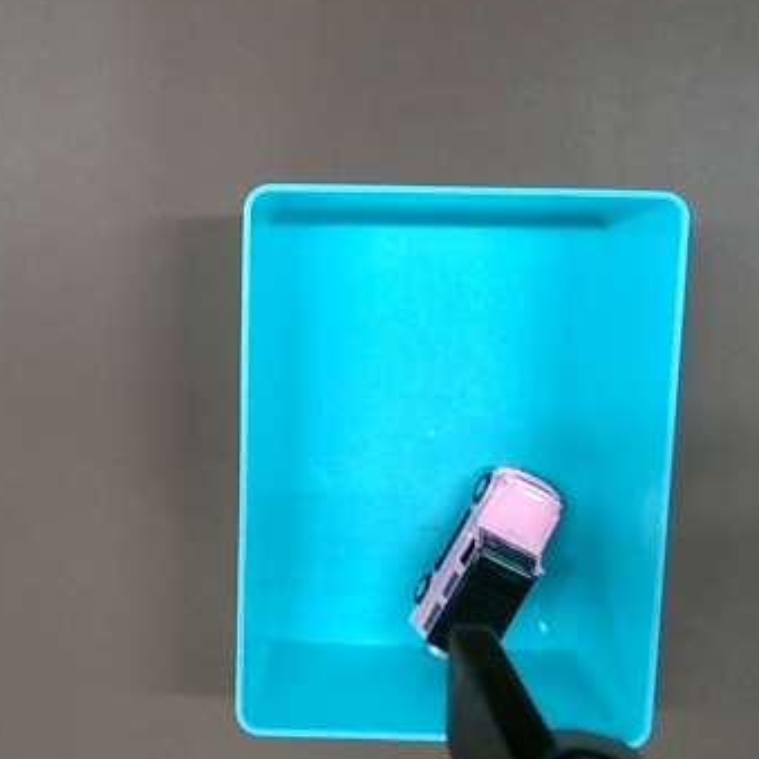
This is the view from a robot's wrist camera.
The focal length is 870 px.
To aim the arm at the turquoise bin at (437, 336), jog it 0.13 m to the right and 0.01 m up.
Along the gripper's pointing direction, the turquoise bin at (437, 336) lies ahead of the fingertips by 0.41 m.
